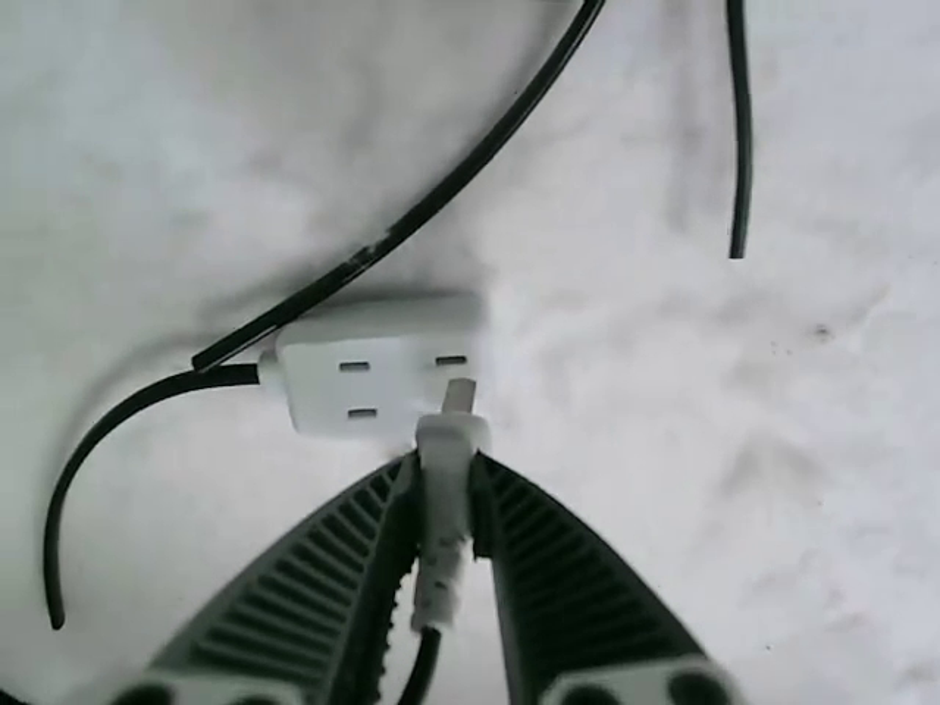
Input: How long is the white outlet block at (x=360, y=370) at its longest point, in inches? No need to be exact. Just the number.
Output: 2
